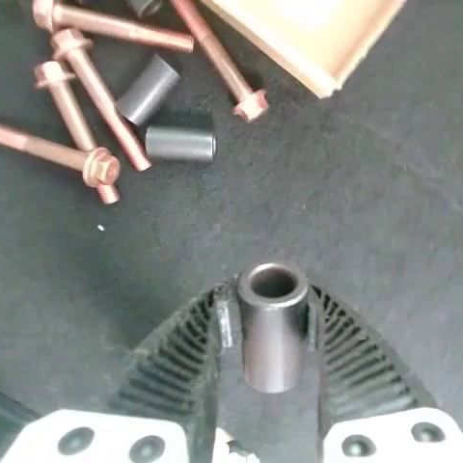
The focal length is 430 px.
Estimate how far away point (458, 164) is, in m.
0.25
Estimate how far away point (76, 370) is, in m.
0.27
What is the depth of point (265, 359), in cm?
12.7
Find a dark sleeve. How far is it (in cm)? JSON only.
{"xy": [272, 337], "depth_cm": 12.1}
